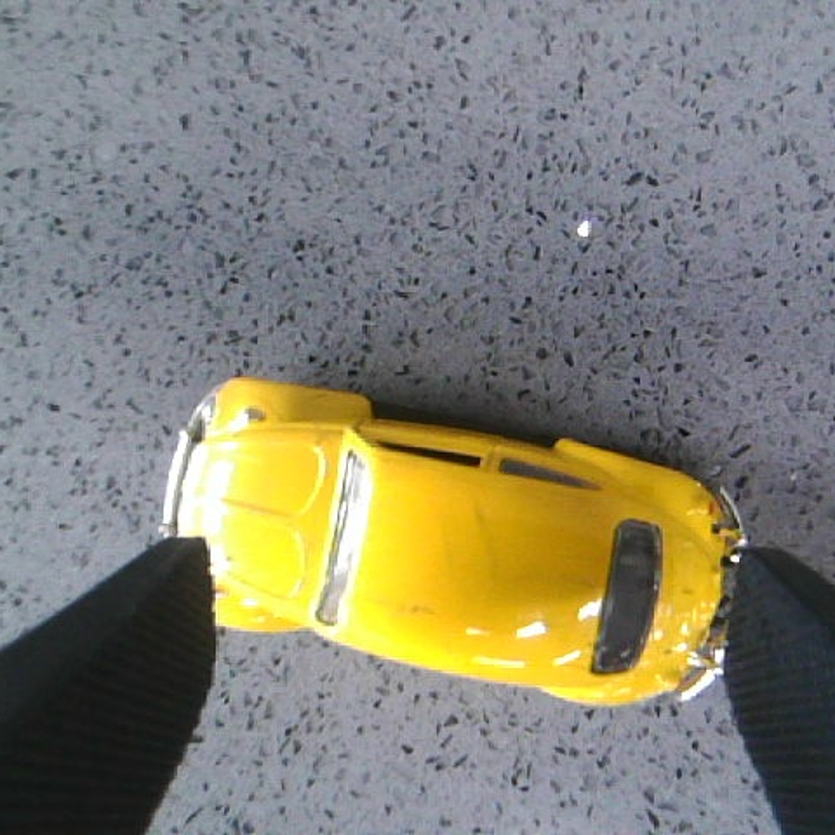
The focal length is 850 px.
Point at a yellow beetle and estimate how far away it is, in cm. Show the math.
Position in the image: (562, 566)
Endpoints: (423, 667), (474, 432)
Apparent span = √((474 - 423)² + (667 - 432)²) = 240 px
Actual span ≈ 4.2 cm
Depth = focal length × actual span / apparent span = 850 × 4.2 / 240 = 14.9 cm
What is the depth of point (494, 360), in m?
0.184
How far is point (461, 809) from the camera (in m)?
0.183
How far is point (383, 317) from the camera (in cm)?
18.6
